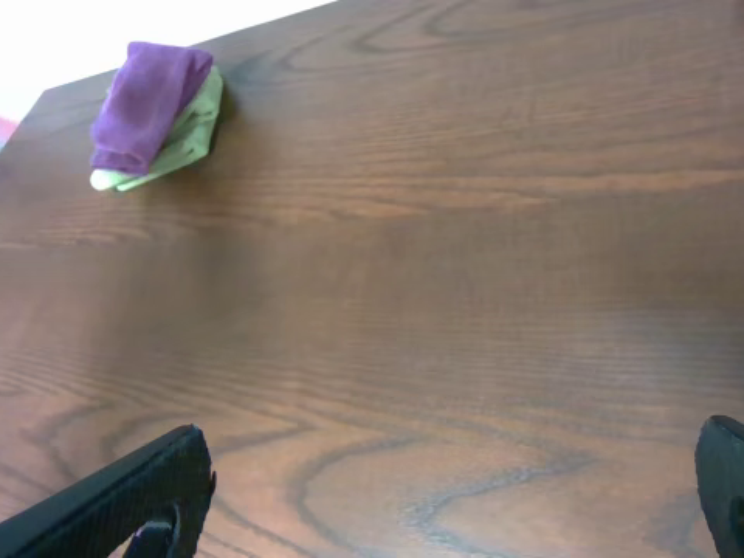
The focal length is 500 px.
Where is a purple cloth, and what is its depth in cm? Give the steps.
Location: (161, 75)
Opposite edges: (118, 170), (174, 47)
Span in the image = sqrt((174 - 118)^2 + (170 - 47)^2) = 135 px
Actual span: about 15.0 cm
Distance from the camera = focal length * actual span / span in the image = 500 * 15.0 / 135 = 55.6 cm
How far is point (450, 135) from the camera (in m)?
0.448
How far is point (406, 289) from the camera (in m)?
0.389
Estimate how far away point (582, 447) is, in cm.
28.9
